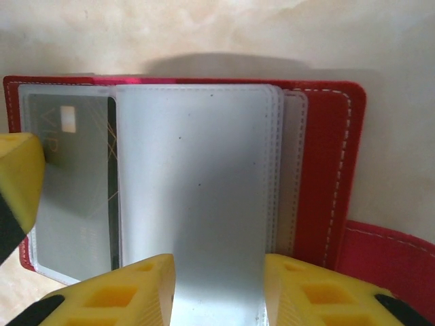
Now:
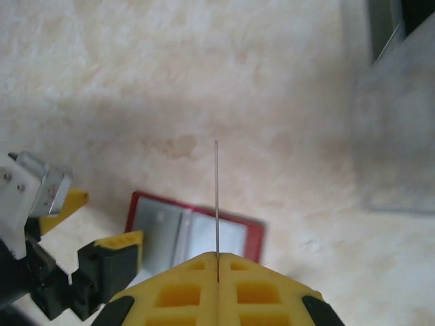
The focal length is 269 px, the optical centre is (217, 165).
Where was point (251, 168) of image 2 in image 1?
out of view
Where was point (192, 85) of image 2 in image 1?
out of view
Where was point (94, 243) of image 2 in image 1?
moved
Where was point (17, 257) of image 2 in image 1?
out of view
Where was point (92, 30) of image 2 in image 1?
out of view
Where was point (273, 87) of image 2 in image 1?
out of view
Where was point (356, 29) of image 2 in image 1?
out of view
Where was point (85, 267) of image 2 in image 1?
moved
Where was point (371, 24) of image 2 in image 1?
out of view
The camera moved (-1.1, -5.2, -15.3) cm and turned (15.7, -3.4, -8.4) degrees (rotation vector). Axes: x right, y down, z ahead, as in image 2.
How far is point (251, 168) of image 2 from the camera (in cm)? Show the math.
Same point in image 1: out of view, so can't triangulate
Estimated depth ≈ 24.6 cm
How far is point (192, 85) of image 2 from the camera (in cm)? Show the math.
Same point in image 1: out of view, so can't triangulate
Estimated depth ≈ 28.5 cm
